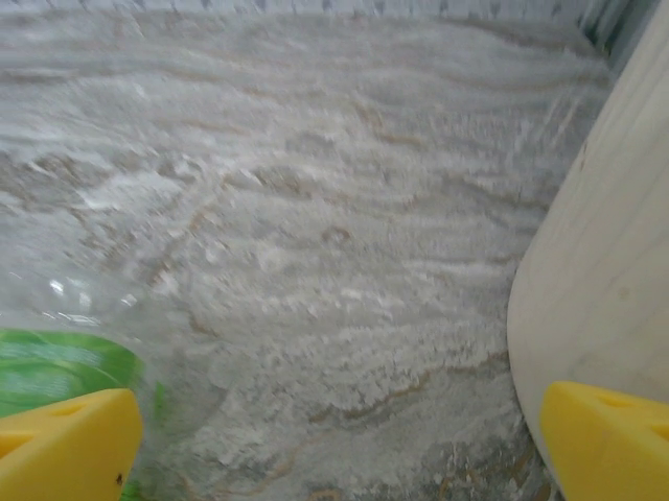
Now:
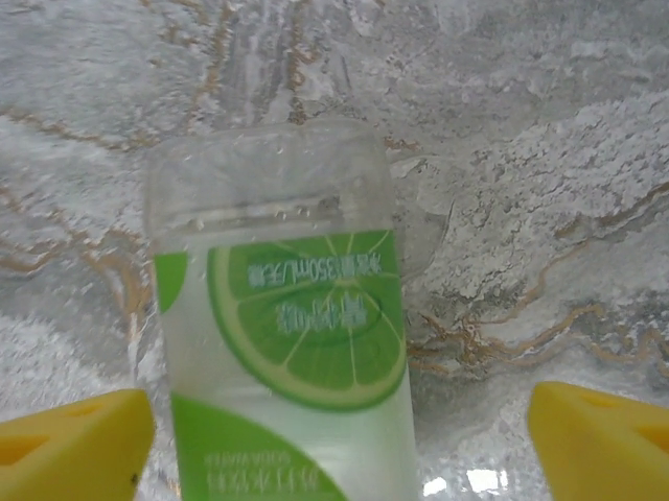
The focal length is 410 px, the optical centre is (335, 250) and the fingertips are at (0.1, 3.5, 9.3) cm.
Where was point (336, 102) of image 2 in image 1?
[175, 297]
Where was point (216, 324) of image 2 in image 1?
out of view
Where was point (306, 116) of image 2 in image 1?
[151, 302]
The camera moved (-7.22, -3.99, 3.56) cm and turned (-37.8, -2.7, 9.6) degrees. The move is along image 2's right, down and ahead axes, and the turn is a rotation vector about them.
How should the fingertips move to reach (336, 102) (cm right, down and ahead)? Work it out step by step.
Match in image 1: (175, 297)
Lens distortion: small
Corrected for the turn = (175, 297) rotated by (37.8, 2.7, -9.6) degrees = (164, 35)
Shift in x = 164 - 336 = -172 px
Pixels from centre = 164 - 335 = -171 px
Depth = (focal length * move right - pixels from centre * move ahead) / shift = (410 * (-7.22) - (-171) * 3.56) / (-172) = (-2960.2 - (-608.76)) / (-172) = -2351.44 / (-172) = 13.7 cm
Right of the camera = (x - centre x) * depth / focal length = (336 - 335) * 13.7 / 410 = 0.0 cm
Down from the camera = (y - centre y) * depth / focal length = (102 - 250) * 13.7 / 410 = -4.9 cm
Offset = (right, down, depth) - fingertips = (0.0, -4.9, 13.7) - (0.1, 3.5, 9.3) = (-0.1, -8.4, 4.4) cm
Between the fingers? no
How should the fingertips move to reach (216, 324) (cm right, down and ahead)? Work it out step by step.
Match in image 1: out of view, so can't triangulate
Estimated depth ≈ 8.1 cm
Right of the camera = (x - centre x) * depth / focal length = (216 - 335) * 8.1 / 410 = -2.4 cm
Down from the camera = (y - centre y) * depth / focal length = (324 - 250) * 8.1 / 410 = 1.5 cm
Offset = (right, down, depth) - fingertips = (-2.4, 1.5, 8.1) - (0.1, 3.5, 9.3) = (-2.5, -2.0, -1.2) cm
Between the fingers? no
